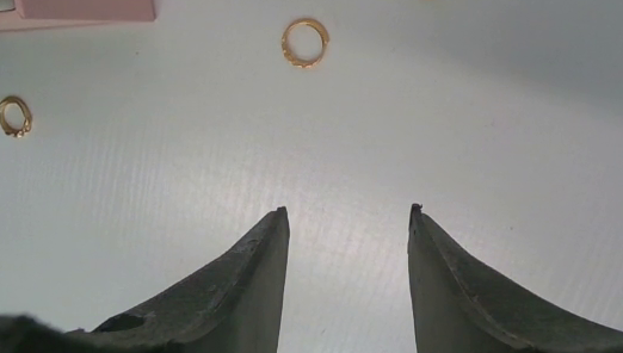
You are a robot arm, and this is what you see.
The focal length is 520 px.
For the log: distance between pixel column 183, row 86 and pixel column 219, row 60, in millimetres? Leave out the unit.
24
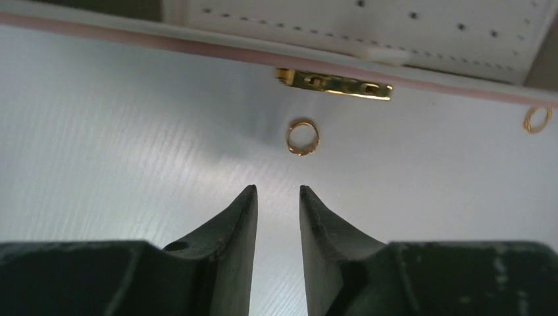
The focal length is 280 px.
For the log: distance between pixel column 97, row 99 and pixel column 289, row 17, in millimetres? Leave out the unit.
118
